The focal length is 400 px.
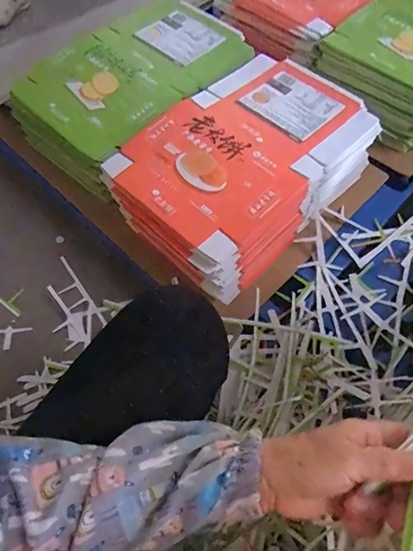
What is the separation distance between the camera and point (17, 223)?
1052 millimetres

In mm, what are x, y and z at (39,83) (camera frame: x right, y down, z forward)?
(-371, -426, 880)

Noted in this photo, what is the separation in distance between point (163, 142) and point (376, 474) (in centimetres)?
60.3

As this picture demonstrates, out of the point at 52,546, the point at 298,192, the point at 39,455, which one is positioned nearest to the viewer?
the point at 52,546

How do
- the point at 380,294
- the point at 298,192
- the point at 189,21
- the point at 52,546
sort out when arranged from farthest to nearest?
1. the point at 189,21
2. the point at 380,294
3. the point at 298,192
4. the point at 52,546

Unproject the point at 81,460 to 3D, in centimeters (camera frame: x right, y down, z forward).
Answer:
(-9.7, 14.3, 30.7)

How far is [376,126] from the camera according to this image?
0.742m

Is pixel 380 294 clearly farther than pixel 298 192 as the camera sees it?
Yes

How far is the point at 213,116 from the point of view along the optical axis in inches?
29.18

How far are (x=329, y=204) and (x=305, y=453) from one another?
0.643 m

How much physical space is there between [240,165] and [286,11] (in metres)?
0.665

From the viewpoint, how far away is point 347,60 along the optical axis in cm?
86.8

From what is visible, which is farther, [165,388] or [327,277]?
[327,277]

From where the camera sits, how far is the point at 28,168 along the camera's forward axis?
3.335ft

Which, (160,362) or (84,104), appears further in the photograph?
(84,104)

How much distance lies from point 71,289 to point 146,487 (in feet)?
2.383

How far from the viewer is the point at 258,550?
0.561 meters

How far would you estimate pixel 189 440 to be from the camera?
1.022ft

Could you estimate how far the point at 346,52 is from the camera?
0.877 m

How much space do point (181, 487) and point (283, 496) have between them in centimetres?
7.8

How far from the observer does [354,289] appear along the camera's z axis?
755 mm

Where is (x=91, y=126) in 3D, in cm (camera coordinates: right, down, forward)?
(-21.9, -28.2, 75.3)

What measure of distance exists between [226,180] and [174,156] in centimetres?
10.9
